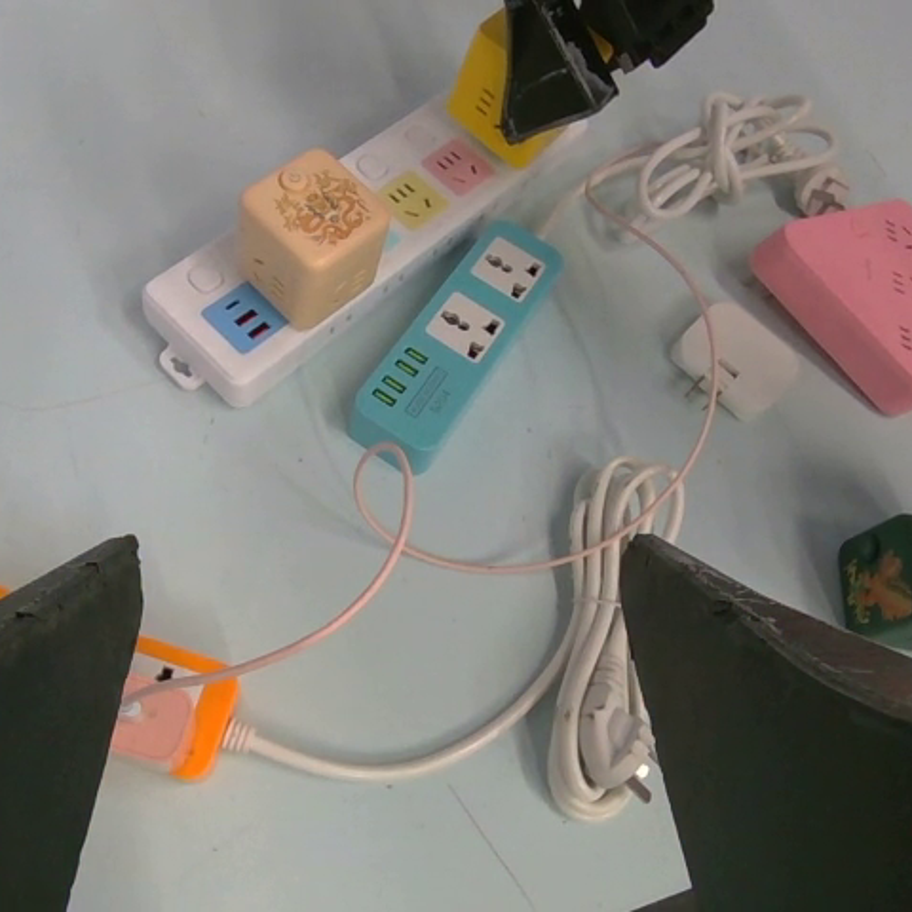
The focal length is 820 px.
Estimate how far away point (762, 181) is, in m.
0.568
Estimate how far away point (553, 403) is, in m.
0.465
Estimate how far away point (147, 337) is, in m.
0.443
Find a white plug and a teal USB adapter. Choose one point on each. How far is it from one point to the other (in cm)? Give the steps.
White plug: at (759, 365), depth: about 48.0 cm
Teal USB adapter: at (424, 384), depth: about 42.2 cm
Gap in the image plane: about 20.0 cm
Depth gap = 48.0 - 42.2 = 5.8 cm
Total distance = sqrt(gap in the image plane^2 + depth gap^2) = sqrt(20.0^2 + 5.8^2) = 20.8 cm
